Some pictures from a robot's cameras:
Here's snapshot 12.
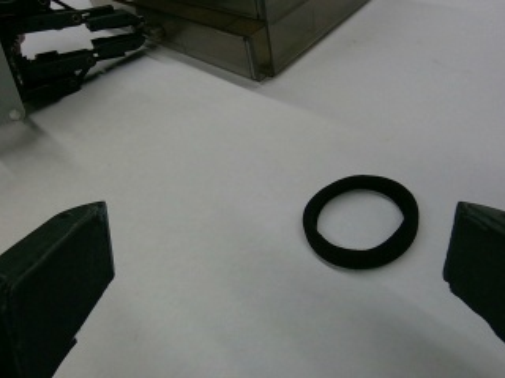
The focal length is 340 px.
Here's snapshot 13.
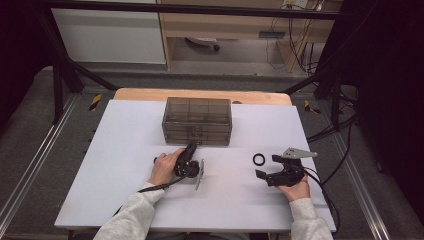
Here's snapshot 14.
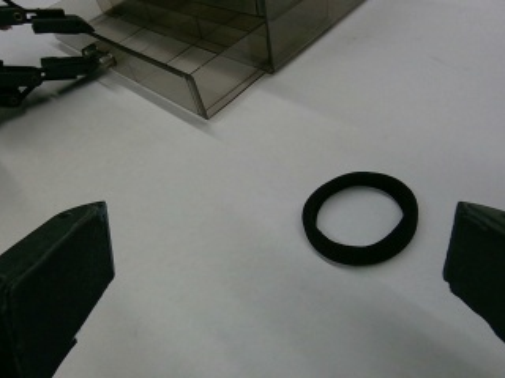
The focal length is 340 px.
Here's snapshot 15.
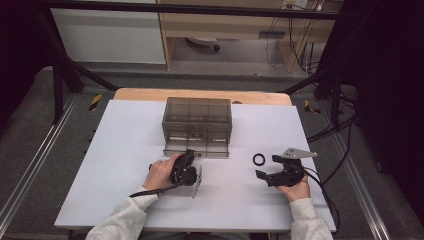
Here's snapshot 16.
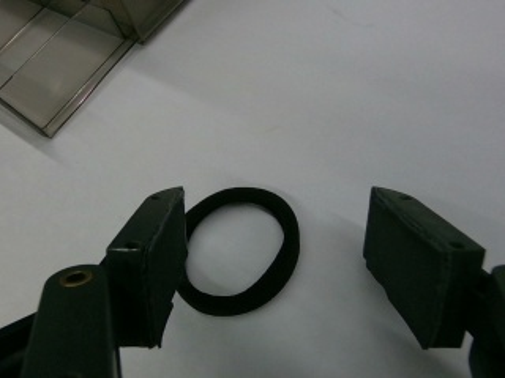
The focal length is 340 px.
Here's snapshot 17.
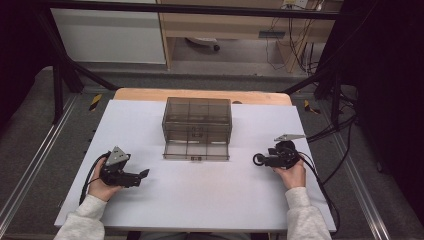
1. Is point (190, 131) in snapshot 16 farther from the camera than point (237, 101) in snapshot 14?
no
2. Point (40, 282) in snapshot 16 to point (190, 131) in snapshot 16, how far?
0.085m
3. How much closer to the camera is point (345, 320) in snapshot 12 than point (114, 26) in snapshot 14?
0.200m
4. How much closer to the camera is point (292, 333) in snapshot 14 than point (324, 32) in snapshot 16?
0.042m
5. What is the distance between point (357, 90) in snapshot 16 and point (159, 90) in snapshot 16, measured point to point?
0.092m
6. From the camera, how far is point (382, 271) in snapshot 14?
0.134m
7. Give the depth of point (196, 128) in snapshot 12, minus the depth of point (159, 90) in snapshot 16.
0.047m
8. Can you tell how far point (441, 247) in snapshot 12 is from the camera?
0.137m
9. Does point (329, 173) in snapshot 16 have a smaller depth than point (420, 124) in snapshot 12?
yes
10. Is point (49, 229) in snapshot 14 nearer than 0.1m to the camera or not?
yes
